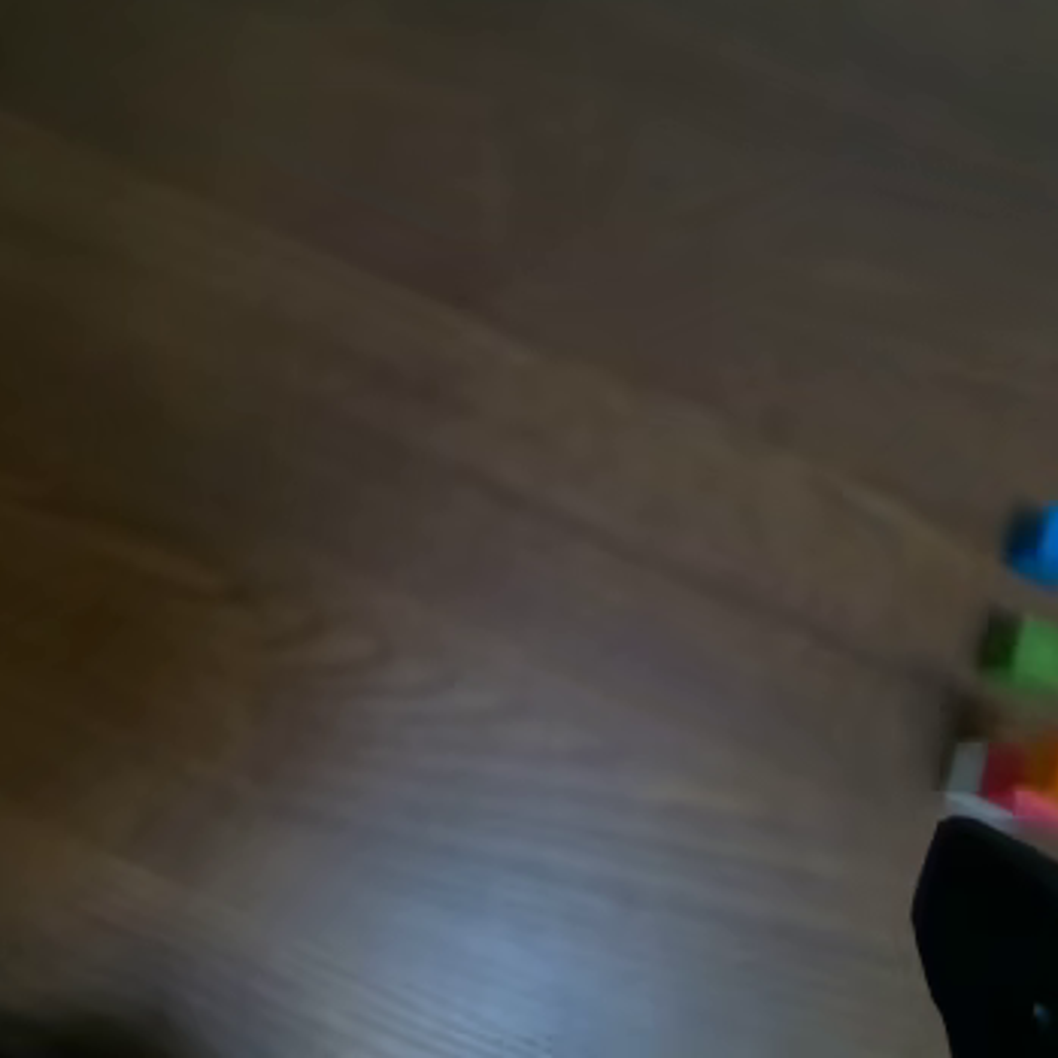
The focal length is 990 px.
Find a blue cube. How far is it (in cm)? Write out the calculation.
Pixel: (1056, 532)
Edges: (1056, 504), (1056, 586)
Size in the image = 586 - 504 = 82 px
Actual size ≈ 3.9 cm
Depth = focal length * actual size / size in the image = 990 * 3.9 / 82 = 47.1 cm
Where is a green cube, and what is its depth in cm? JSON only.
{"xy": [1032, 644], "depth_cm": 43.3}
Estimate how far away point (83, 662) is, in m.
0.406
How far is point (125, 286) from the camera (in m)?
0.458
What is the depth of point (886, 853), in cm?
42.5
